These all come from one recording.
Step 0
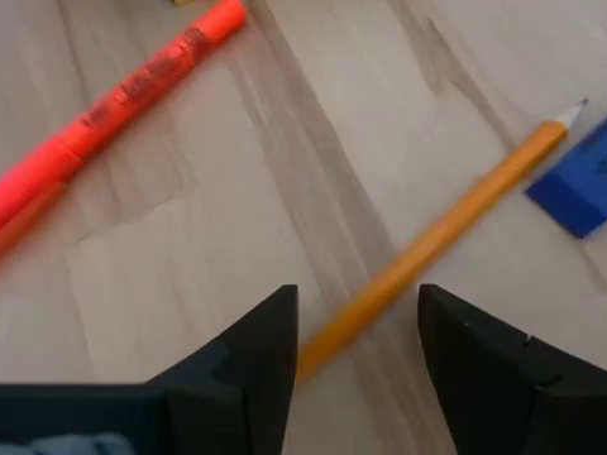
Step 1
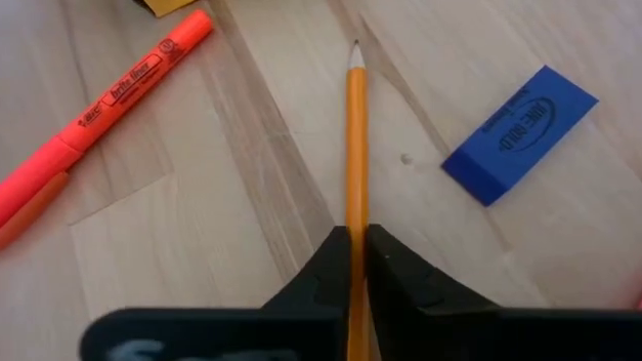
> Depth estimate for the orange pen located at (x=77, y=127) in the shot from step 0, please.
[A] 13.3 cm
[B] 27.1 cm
A
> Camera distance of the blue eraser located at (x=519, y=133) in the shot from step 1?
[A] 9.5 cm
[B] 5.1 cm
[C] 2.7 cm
A
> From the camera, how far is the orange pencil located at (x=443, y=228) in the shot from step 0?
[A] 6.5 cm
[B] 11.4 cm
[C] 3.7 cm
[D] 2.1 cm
B
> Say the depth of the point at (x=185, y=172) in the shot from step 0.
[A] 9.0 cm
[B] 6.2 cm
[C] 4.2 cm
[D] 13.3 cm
D
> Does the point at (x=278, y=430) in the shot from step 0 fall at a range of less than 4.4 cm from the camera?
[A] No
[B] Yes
A
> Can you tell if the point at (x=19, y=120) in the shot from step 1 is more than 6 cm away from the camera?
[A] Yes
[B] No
A
